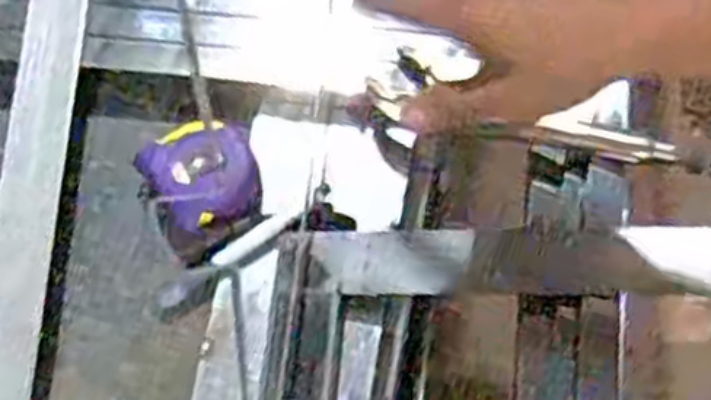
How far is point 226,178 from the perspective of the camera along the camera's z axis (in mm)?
682

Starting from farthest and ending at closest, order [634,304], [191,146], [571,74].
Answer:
1. [191,146]
2. [634,304]
3. [571,74]

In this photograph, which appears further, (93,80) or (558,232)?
(93,80)

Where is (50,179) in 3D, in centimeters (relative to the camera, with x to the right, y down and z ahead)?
(-20.5, -1.4, 69.1)

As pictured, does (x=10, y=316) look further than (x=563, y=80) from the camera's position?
Yes

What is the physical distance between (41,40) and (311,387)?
12.35 inches

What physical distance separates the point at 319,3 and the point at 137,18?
13.4cm

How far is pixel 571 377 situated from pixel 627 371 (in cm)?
3.2

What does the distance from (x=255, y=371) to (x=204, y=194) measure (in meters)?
0.12

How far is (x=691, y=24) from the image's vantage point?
1.580 ft

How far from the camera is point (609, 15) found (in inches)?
19.66

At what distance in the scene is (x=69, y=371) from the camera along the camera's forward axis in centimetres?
65.8

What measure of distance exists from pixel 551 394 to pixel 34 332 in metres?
0.32

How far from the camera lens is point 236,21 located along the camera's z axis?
75.1cm

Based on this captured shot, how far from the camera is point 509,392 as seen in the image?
62.4 cm

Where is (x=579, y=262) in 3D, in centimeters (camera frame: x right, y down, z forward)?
(13.6, 3.8, 62.7)

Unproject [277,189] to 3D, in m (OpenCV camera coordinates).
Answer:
(-0.053, -0.007, 0.694)

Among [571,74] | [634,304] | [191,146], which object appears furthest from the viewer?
[191,146]

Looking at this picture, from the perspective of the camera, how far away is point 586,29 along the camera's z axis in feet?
1.65

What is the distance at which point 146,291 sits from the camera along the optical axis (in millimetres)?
681

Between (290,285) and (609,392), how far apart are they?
0.681ft

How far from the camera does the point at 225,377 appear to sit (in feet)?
2.13

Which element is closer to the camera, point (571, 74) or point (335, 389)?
point (571, 74)
